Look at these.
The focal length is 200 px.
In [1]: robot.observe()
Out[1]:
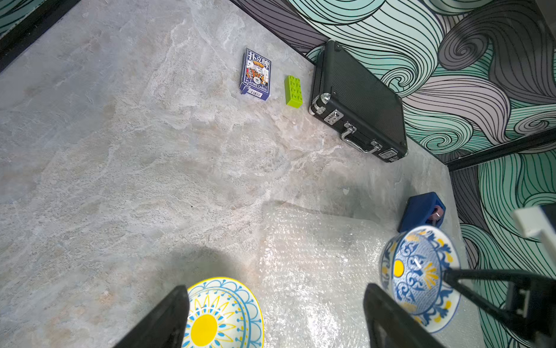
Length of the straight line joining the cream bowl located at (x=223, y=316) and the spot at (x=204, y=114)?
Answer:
That's roughly 11.2 inches.
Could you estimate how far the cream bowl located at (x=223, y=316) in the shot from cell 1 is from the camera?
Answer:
It's roughly 10.1 inches from the lens.
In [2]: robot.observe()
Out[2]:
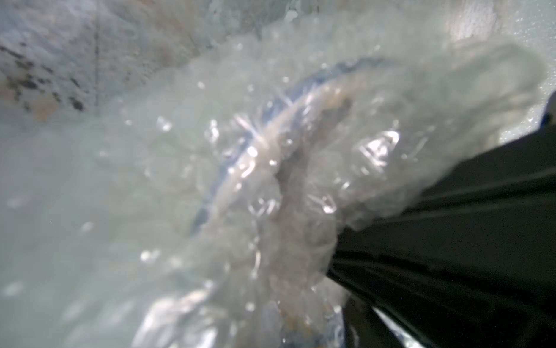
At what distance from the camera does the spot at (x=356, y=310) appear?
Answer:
Maybe 3.0 inches.
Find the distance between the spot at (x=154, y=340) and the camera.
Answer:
Estimated at 2.7 inches.
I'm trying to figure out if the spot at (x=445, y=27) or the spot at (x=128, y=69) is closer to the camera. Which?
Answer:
the spot at (x=128, y=69)
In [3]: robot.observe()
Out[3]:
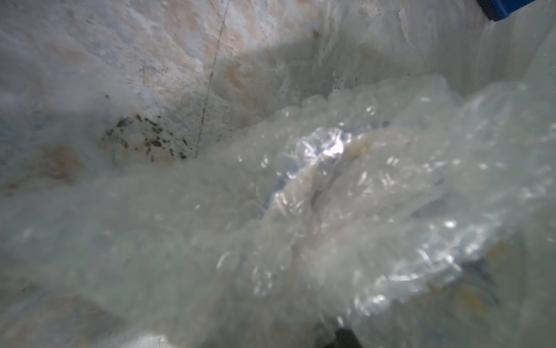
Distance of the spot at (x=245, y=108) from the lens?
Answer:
The depth is 4.1 inches.
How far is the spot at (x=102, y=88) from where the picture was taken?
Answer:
3.1 inches, roughly.
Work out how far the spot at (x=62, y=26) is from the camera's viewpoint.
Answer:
Its depth is about 2.9 inches.
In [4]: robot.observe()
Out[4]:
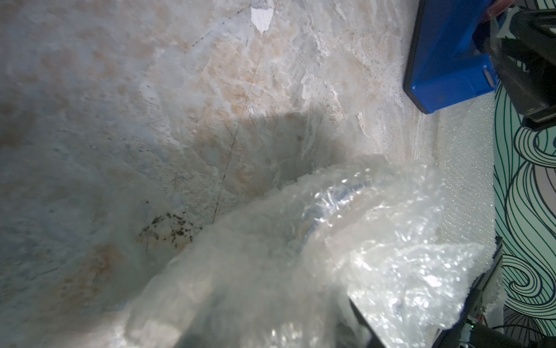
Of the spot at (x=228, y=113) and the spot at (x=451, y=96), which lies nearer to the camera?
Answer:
The spot at (x=228, y=113).
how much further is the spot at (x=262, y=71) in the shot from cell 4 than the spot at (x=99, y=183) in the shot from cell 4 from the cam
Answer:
Just about 1.8 inches.
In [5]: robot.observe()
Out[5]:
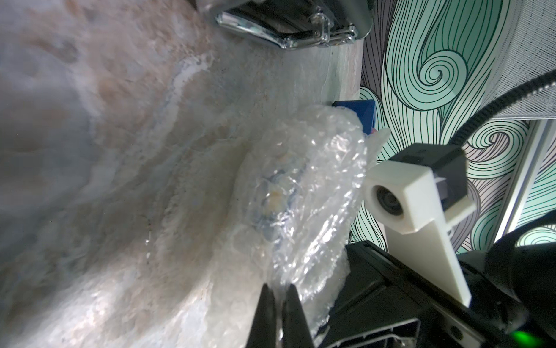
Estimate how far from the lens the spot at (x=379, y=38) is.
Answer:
About 22.5 inches.
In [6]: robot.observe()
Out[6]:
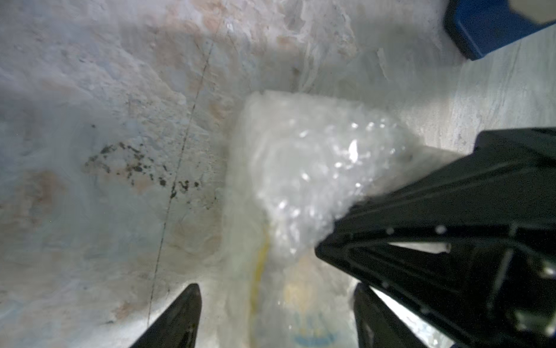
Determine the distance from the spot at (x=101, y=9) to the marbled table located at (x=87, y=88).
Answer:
I get 1.3 inches.
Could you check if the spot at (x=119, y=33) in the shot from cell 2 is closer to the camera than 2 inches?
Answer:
Nope
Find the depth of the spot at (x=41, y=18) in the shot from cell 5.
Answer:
Close to 2.4 inches.
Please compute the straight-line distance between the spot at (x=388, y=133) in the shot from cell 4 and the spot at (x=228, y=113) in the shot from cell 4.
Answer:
Roughly 7.1 inches in a straight line.
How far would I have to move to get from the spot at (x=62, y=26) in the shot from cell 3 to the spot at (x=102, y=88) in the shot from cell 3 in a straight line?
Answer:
Straight line: 0.9 inches.
